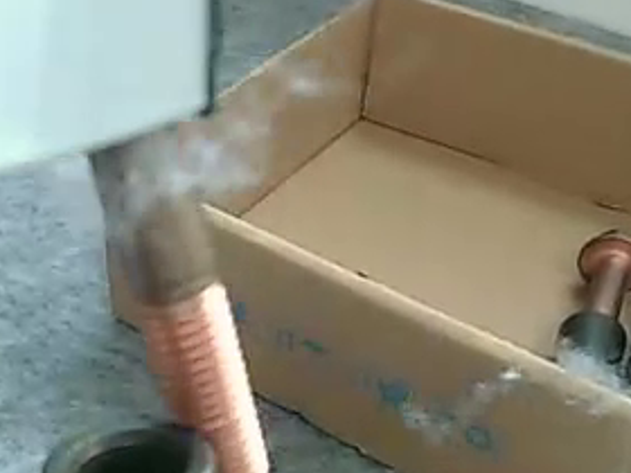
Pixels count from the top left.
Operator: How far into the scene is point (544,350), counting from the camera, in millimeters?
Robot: 297mm
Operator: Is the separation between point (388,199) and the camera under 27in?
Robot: yep
